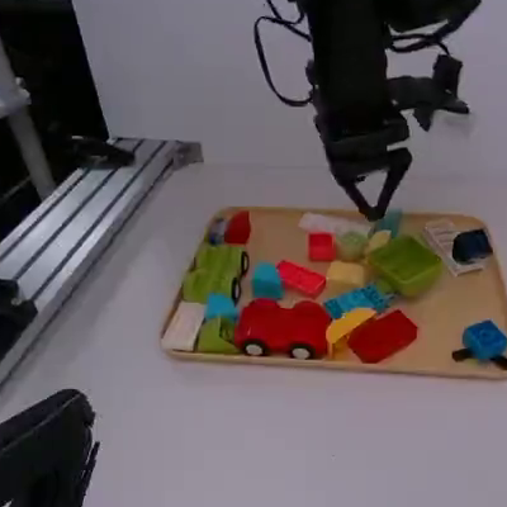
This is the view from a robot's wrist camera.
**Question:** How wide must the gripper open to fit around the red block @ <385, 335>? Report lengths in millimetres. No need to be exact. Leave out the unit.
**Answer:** 40

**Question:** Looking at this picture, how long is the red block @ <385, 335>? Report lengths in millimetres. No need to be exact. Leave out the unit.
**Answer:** 68

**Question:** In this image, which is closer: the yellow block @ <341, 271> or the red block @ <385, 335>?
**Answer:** red block

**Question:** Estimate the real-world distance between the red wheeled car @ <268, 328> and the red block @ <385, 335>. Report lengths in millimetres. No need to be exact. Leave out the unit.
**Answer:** 120

